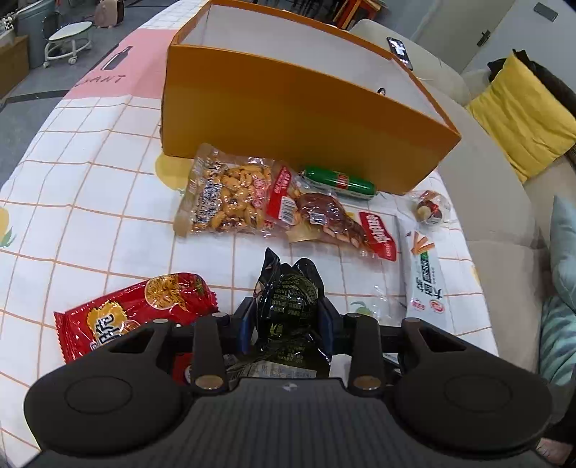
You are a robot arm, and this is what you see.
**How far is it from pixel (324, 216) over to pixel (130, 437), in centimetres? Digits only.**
20.8

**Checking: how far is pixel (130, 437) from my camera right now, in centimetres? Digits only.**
3.6

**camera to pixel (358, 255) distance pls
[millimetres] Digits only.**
247

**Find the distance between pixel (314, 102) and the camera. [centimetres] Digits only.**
19.3

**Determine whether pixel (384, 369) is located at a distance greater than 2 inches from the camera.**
Yes

